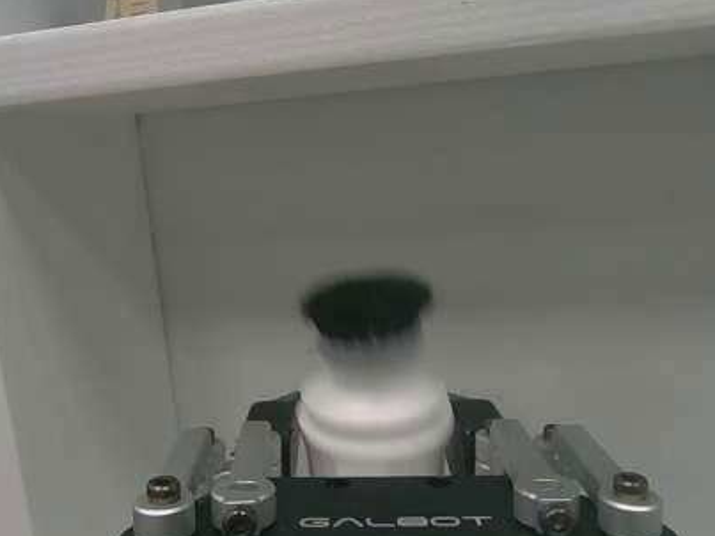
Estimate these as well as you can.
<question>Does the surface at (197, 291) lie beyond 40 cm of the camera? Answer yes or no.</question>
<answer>No</answer>
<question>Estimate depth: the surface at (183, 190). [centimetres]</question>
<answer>Looks like 25.9 cm.</answer>
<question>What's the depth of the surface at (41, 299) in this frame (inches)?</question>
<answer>7.8 in.</answer>
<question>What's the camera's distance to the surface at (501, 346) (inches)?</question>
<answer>It's about 9.7 in away.</answer>
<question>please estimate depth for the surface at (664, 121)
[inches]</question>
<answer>Somewhere near 8.8 in.</answer>
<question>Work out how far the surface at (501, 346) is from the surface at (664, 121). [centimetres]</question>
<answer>Close to 9.1 cm.</answer>
